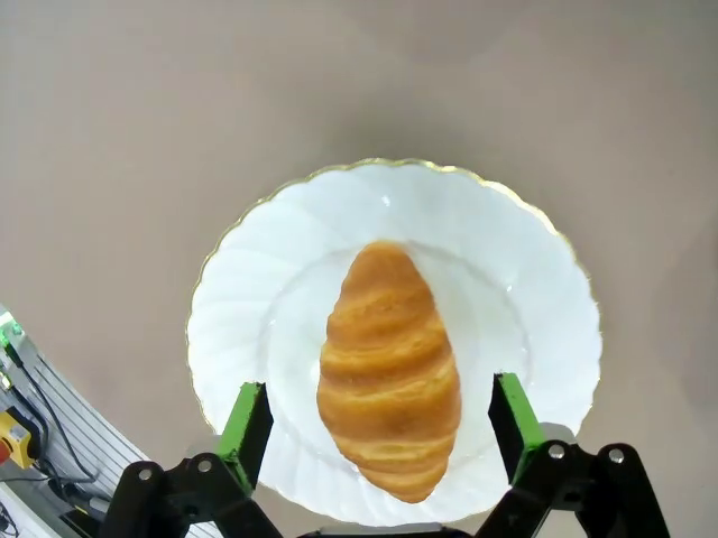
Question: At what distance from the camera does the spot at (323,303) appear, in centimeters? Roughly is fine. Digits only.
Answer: 20

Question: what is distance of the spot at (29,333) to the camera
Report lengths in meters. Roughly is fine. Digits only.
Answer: 0.25

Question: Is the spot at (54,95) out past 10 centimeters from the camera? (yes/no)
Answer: yes

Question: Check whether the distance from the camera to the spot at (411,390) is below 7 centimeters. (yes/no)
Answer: no

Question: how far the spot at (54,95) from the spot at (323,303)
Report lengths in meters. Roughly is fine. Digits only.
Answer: 0.22

